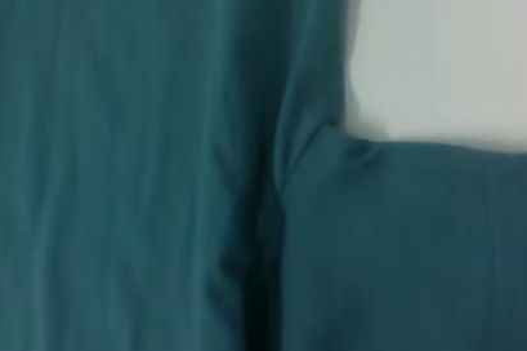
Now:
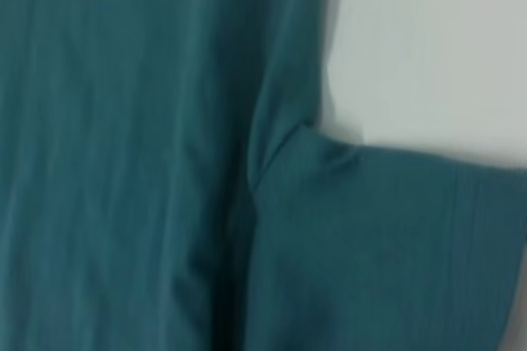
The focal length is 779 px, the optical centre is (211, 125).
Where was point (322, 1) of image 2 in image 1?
[342, 1]
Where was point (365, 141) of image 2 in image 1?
[390, 136]
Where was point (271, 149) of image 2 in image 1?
[296, 149]
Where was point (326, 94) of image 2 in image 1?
[350, 94]
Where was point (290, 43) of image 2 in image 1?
[312, 44]
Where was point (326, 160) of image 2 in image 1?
[351, 158]
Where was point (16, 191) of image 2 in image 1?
[49, 199]
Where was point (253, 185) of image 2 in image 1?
[280, 186]
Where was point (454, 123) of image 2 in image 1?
[478, 117]
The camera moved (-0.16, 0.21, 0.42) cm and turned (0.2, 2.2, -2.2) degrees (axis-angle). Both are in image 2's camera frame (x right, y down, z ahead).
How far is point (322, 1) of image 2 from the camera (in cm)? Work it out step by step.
Same point in image 1: (342, 1)
Lens distortion: small
Corrected for the turn = (342, 1) rotated by (-0.2, -2.2, 2.2) degrees = (316, 9)
Disparity in y = 9 - 1 = 8 px, too small to triangulate
Depth ≈ 28.2 cm
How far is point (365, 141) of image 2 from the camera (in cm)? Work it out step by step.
Same point in image 1: (390, 136)
Lens distortion: small
Corrected for the turn = (390, 136) rotated by (-0.2, -2.2, 2.2) degrees = (358, 145)
Disparity in x = 358 - 365 = -7 px, too small to triangulate
Depth ≈ 25.5 cm
